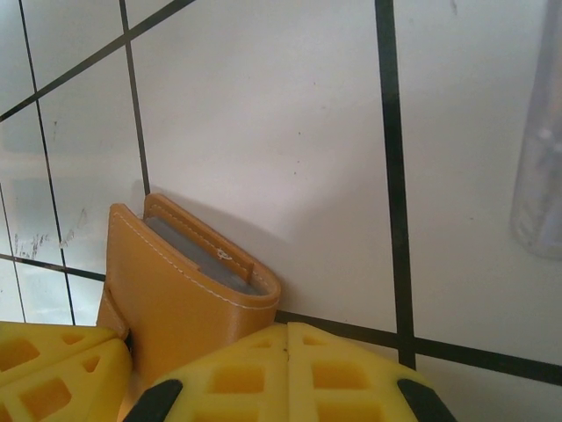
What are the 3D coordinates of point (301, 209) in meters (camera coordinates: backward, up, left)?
(-0.093, 0.001, -0.006)

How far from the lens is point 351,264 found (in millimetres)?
86

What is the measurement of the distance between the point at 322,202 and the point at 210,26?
0.210 ft

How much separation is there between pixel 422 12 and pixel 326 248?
5.6 centimetres

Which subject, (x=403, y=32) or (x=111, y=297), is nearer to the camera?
(x=403, y=32)

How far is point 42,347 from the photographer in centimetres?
10.5

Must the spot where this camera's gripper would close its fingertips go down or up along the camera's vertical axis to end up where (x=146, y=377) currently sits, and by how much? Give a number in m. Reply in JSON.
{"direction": "down", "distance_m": 0.021}

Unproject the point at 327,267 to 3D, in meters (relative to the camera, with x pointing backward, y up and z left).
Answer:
(-0.091, -0.014, -0.012)

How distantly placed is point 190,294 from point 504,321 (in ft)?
0.24

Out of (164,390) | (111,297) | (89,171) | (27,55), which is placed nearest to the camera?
(164,390)

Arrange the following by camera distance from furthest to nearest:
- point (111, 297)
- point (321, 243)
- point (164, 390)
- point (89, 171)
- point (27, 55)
point (27, 55) → point (89, 171) → point (111, 297) → point (321, 243) → point (164, 390)

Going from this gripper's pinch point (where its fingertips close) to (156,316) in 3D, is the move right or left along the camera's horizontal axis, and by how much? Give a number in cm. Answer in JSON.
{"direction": "left", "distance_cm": 4.1}

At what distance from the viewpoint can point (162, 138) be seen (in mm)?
127

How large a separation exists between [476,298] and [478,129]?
0.110ft

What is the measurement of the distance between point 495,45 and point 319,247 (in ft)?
0.19

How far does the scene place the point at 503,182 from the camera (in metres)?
0.06

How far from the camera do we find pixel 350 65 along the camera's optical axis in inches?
3.11

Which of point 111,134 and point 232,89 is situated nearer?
point 232,89

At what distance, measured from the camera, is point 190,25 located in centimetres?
10.9

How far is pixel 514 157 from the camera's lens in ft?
0.20

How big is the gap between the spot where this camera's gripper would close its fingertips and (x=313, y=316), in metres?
0.01

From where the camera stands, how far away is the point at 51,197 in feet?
0.66

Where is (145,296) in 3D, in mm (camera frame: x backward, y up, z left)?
(-111, -26, 44)

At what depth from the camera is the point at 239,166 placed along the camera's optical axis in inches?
4.12

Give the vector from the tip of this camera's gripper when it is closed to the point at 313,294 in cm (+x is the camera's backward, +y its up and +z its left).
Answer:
(-0.2, 1.3, -0.7)

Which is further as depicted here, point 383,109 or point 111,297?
point 111,297

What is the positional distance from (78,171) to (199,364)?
0.14 metres
